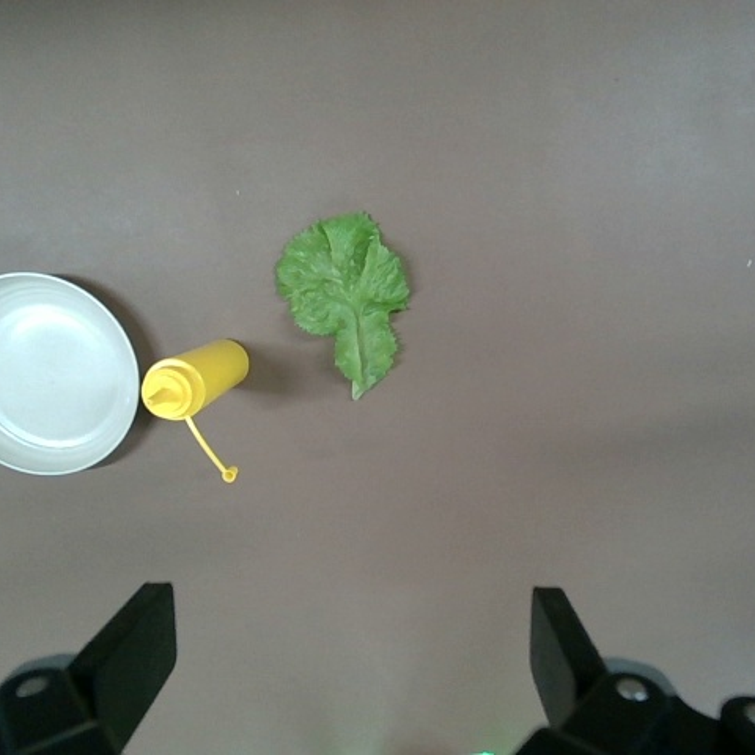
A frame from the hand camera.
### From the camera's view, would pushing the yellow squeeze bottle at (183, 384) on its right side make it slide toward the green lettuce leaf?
no

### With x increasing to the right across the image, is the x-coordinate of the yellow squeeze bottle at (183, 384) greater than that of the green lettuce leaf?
no

